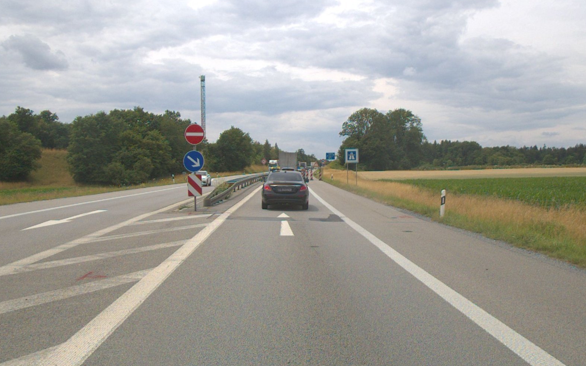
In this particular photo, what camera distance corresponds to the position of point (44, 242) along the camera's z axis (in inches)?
484

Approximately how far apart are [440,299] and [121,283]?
4.15 m

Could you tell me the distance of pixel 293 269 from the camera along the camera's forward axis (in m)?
9.38

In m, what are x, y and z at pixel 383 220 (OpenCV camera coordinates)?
(2.93, 1.15, 19.52)

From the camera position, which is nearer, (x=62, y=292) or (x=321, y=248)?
(x=62, y=292)

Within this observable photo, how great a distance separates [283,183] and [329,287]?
557 inches

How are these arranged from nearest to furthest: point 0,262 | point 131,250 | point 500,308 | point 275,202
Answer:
1. point 500,308
2. point 0,262
3. point 131,250
4. point 275,202

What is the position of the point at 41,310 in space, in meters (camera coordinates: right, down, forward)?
(-2.67, 1.30, 6.40)

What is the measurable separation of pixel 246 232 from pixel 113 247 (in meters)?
4.10

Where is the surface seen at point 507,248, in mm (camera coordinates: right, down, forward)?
(4519, 1321, 12679)

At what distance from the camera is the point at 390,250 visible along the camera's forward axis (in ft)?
39.1

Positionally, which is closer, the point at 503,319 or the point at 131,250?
the point at 503,319

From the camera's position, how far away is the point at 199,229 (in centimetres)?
1535

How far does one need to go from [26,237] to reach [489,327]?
10.4 metres

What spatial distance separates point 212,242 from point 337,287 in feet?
16.8

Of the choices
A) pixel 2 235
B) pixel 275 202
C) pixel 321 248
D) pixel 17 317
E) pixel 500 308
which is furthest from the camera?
pixel 275 202

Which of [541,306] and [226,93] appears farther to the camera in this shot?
[226,93]

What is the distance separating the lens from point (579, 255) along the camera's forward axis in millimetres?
10565

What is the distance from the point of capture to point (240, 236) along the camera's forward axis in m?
14.1

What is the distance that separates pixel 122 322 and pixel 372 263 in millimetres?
5096

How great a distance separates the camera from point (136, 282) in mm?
8093

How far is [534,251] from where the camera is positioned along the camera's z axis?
40.9ft

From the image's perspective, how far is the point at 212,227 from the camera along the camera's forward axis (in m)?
15.9
